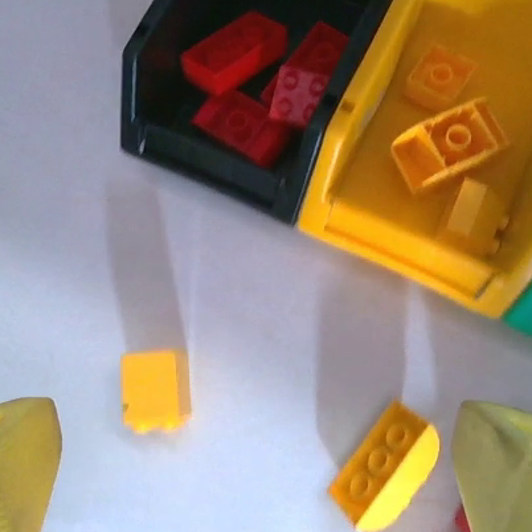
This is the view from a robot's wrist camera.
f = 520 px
Answer false or true: the yellow brick seen at column 154, row 377 is to the left of the small red studded plastic brick seen at column 245, row 46.
true
Assuming the lens faces south, is the yellow brick seen at column 154, row 377 west or east of the small red studded plastic brick seen at column 245, row 46?
east
